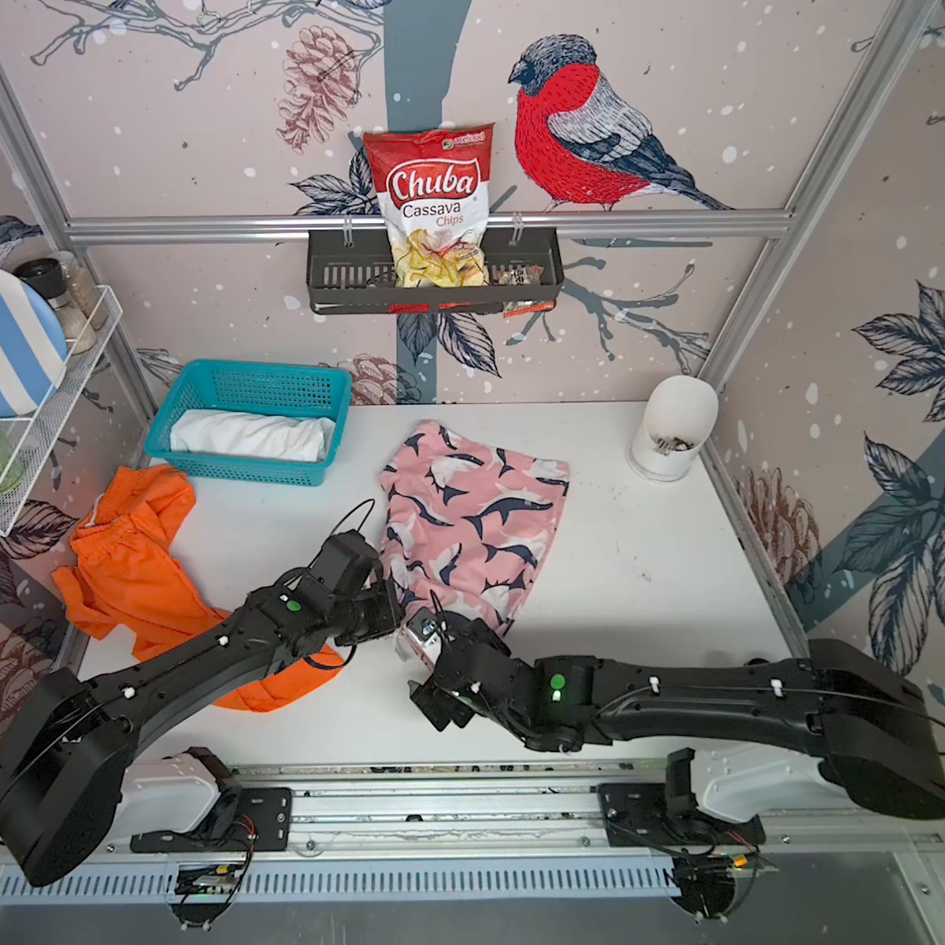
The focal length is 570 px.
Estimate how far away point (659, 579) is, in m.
0.971
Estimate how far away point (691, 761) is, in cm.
65.7
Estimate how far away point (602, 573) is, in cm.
97.5
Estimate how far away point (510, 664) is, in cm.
59.8
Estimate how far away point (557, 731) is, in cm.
55.5
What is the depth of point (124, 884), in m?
0.713
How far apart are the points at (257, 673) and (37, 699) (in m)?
0.190
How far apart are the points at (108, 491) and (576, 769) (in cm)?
93.8
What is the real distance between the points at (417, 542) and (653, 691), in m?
0.510
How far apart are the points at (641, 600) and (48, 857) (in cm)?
86.6
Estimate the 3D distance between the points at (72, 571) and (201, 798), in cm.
51.7
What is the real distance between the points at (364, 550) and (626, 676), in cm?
30.4
